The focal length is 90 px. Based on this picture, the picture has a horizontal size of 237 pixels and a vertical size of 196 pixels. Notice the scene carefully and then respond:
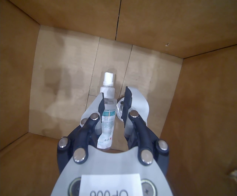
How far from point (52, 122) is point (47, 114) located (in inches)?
0.68

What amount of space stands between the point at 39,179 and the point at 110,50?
0.761ft

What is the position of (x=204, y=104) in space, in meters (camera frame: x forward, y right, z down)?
(0.119, 0.128, 0.014)

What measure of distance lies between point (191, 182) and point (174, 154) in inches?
1.81

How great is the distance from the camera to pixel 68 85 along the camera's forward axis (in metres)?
0.168

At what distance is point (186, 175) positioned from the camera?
0.390ft

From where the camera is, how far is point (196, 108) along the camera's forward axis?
0.130 metres

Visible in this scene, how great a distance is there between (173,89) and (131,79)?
94 millimetres

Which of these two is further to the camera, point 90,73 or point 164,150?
point 90,73

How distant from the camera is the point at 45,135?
0.605 ft

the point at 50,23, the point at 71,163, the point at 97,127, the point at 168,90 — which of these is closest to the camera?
the point at 71,163

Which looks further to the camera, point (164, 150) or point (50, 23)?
point (50, 23)

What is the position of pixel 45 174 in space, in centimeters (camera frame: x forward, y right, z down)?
(12.5, -10.9, 12.3)

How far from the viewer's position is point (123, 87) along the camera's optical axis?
0.173 m

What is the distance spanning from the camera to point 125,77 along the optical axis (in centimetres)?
17.1

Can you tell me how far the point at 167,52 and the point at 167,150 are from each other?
0.165 m

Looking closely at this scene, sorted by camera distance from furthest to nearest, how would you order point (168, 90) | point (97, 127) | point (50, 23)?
point (168, 90) → point (50, 23) → point (97, 127)

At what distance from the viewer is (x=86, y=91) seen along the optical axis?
0.172 meters

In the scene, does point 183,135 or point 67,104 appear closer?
point 183,135

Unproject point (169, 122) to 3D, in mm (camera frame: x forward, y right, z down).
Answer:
(181, 113, 57)

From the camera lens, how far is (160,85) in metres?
0.181

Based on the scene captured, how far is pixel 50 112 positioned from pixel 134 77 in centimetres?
18.1

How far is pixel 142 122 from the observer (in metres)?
0.080
